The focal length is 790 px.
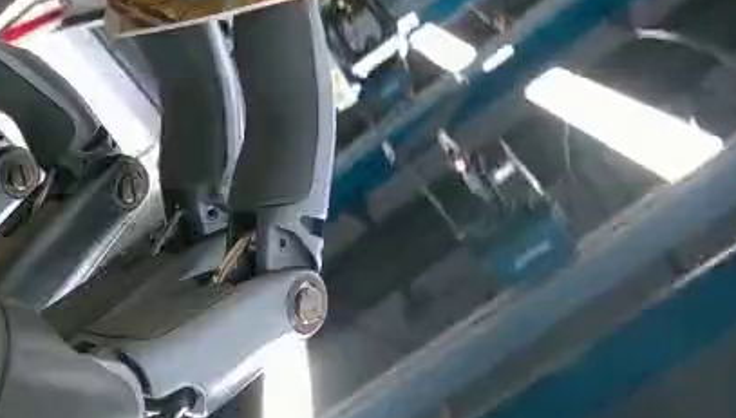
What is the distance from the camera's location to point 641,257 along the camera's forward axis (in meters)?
2.460

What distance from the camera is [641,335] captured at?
2.302 meters

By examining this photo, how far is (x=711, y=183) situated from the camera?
2416mm

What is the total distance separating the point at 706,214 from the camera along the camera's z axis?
2434 millimetres

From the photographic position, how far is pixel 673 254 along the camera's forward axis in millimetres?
2426
